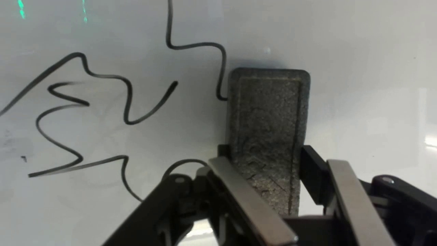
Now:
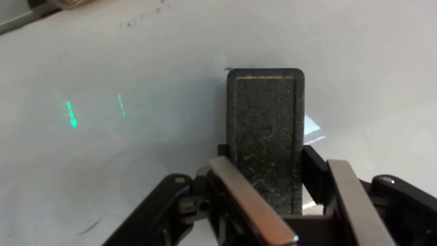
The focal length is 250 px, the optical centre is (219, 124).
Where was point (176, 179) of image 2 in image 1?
on the gripper
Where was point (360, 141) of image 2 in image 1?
hidden
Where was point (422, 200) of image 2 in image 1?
on the gripper
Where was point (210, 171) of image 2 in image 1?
on the gripper
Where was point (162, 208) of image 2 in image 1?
on the gripper
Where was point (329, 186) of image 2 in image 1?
on the gripper
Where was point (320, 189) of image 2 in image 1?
on the gripper
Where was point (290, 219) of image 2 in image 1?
on the gripper
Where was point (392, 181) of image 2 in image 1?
on the gripper
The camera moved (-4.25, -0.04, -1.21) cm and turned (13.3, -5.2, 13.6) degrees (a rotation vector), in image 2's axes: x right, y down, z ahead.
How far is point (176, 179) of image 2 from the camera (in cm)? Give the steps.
In image 1: it moves with the camera, so can't triangulate
Depth ≈ 11.2 cm
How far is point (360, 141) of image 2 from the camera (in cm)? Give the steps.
In image 1: hidden, so can't triangulate
Depth ≈ 20.2 cm
